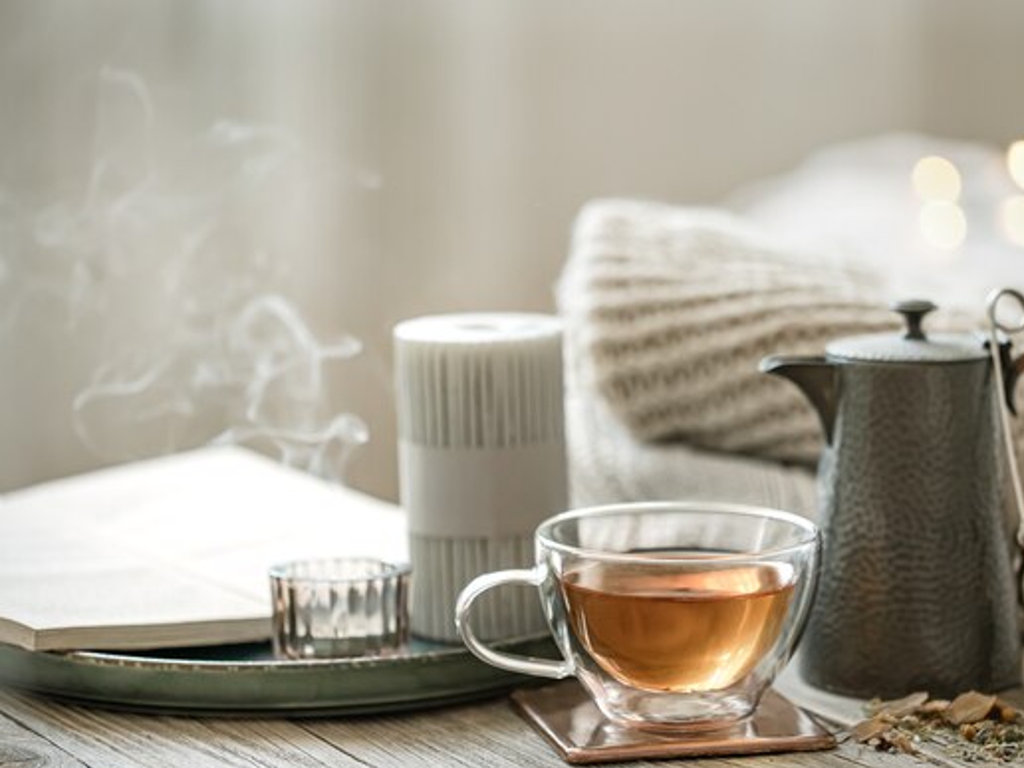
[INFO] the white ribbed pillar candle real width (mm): 64
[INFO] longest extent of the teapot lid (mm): 60
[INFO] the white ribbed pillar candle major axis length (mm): 128
